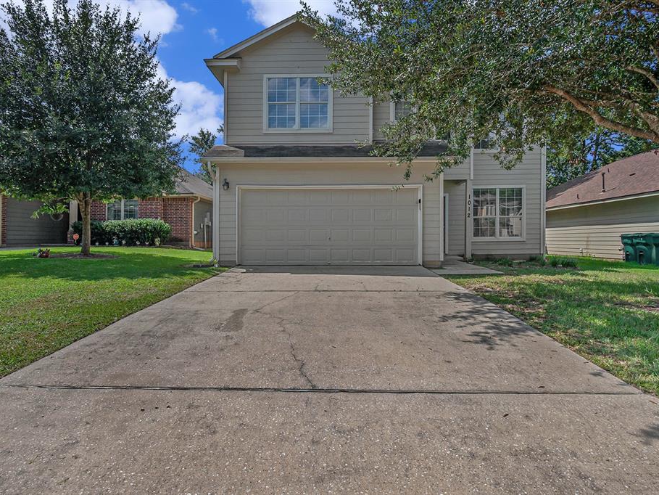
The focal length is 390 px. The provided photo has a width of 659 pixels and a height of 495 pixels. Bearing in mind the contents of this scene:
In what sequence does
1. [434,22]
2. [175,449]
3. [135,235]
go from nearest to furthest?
[175,449] → [434,22] → [135,235]

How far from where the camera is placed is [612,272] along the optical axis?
9964 mm

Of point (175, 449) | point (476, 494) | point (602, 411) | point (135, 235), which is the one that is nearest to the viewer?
point (476, 494)

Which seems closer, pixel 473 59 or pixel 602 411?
pixel 602 411

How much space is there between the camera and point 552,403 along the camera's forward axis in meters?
2.77

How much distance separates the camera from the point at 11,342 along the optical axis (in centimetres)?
396

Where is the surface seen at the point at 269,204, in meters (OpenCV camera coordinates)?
(-1.70, -1.22, 10.98)

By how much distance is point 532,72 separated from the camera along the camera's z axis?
211 inches

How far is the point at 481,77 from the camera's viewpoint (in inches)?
214

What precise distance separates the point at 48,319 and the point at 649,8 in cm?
908

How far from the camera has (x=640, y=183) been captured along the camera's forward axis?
48.3 ft

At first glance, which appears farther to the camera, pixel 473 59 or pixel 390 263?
pixel 390 263

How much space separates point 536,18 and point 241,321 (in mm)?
5512

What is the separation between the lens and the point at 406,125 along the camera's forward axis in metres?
7.87

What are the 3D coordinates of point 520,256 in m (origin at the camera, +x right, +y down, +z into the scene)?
(6.76, 0.32, 13.58)

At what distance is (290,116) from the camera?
11760 millimetres

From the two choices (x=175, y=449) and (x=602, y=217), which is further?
(x=602, y=217)

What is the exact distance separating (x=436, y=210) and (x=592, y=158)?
80.9 ft

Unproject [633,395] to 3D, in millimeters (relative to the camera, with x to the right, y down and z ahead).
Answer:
(2274, 1110, 2856)

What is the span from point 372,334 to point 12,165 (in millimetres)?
11368

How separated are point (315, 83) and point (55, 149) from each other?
744cm

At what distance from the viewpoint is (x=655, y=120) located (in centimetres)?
582

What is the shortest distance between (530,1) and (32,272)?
35.4 ft
